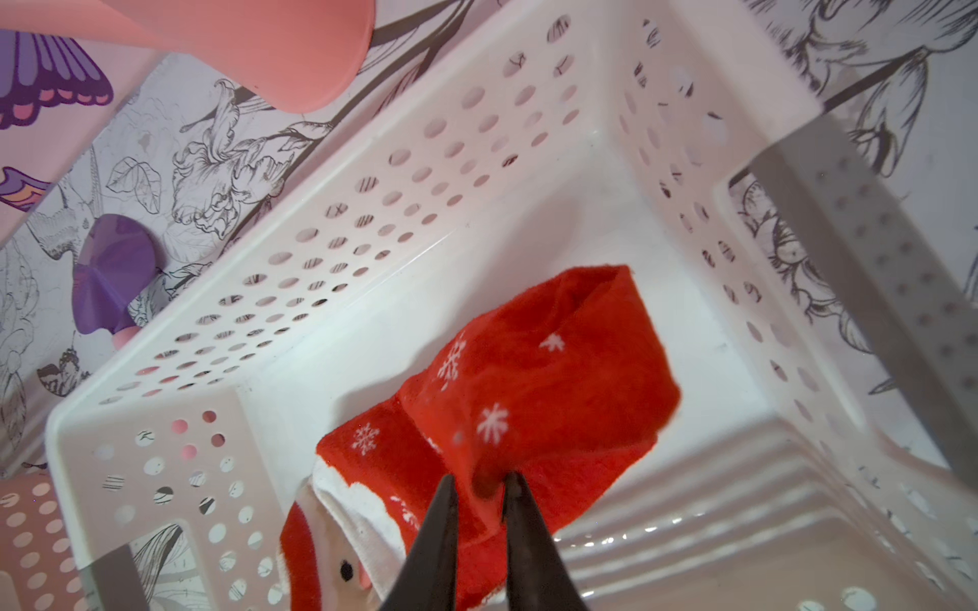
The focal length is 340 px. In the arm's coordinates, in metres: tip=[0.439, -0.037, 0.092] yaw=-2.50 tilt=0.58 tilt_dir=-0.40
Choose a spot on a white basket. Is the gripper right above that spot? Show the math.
White basket: at (370, 211)
Spot straight below the gripper: (481, 495)
Error right in the picture ≈ -0.055 m
Error up in the picture ≈ 0.083 m
Picture right, in the arm's axes = (cos(yaw), sin(yaw)) = (cos(-2.50), sin(-2.50)) = (-0.801, -0.598)
Picture up, in the arm's axes = (-sin(yaw), cos(yaw)) = (0.598, -0.801)
Move = error right × picture right + error up × picture up = -0.055 × (-0.801, -0.598) + 0.083 × (0.598, -0.801) = (0.094, -0.034) m
New position = tip + move = (0.439, -0.037) + (0.094, -0.034) = (0.533, -0.071) m
Distance to move = √(0.094² + (-0.034)²) = 0.100 m
Lined up (within 0.02 m)? 0.100 ≥ 0.02, so no
